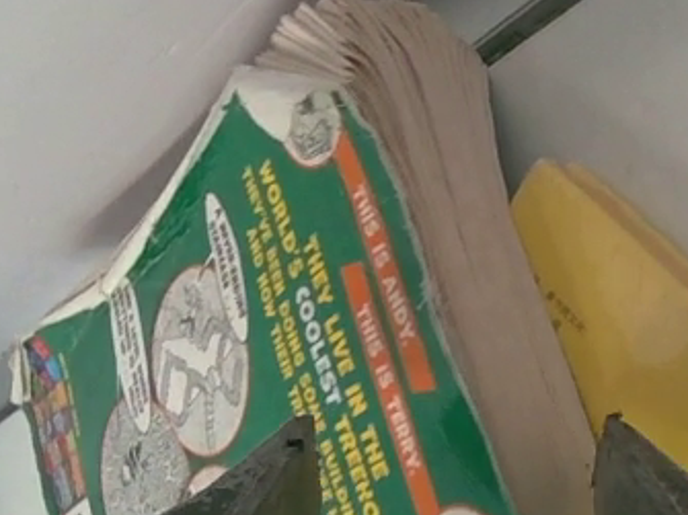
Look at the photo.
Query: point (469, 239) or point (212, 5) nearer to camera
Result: Point (469, 239)
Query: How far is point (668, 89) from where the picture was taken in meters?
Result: Roughly 0.161 m
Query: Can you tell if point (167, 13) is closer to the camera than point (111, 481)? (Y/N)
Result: Y
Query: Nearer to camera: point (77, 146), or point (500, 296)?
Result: Point (500, 296)
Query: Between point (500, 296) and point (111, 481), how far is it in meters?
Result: Roughly 0.144 m
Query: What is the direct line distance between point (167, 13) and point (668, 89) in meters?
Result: Roughly 0.113 m
